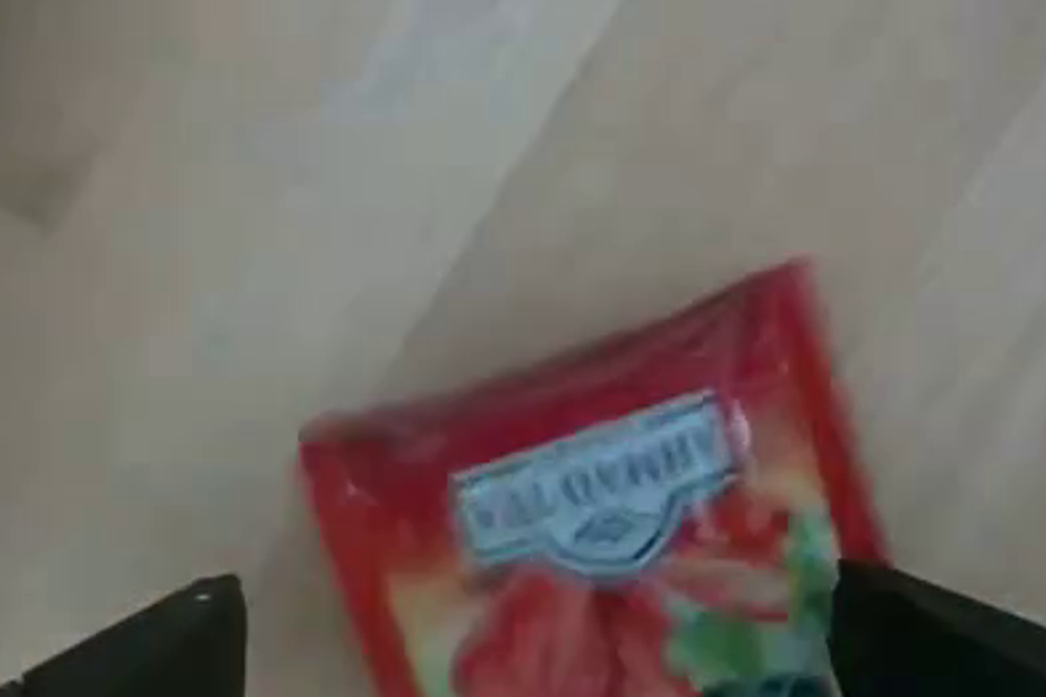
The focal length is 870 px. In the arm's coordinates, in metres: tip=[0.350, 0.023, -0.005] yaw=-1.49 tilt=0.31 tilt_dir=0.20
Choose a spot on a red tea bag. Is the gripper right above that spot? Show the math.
Red tea bag: at (592, 514)
Spot straight below the gripper: (534, 588)
Gap right in the image: about 0.008 m
Gap up in the image: about 0.010 m
Image right, in the arm's axes = (cos(yaw), sin(yaw)) = (cos(-1.49), sin(-1.49)) = (0.081, -0.997)
Image up, in the arm's axes = (-sin(yaw), cos(yaw)) = (0.997, 0.081)
Move = gap right * image right + gap up * image up = 0.008 * (0.081, -0.997) + 0.010 * (0.997, 0.081) = (0.011, -0.007) m
New position = tip + move = (0.350, 0.023) + (0.011, -0.007) = (0.361, 0.016) m
Distance to move = sqrt(0.011^2 + (-0.007)^2) = 0.013 m
Lined up (within 0.02 m)? 0.013 < 0.02, so yes
